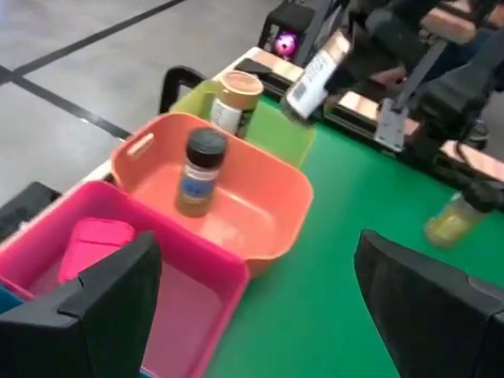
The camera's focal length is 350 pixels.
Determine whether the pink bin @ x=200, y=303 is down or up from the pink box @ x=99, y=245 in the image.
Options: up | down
down
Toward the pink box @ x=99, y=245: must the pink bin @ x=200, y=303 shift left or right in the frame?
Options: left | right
left
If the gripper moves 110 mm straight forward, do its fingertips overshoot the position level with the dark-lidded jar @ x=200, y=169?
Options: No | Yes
No
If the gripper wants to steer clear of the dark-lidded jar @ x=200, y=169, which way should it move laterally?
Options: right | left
right
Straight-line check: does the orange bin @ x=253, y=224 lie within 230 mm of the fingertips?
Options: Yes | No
No
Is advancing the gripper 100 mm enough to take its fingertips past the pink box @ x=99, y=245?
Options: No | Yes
No
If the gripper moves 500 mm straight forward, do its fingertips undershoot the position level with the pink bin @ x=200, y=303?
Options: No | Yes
No
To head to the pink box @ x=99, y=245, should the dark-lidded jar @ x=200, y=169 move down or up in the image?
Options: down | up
down
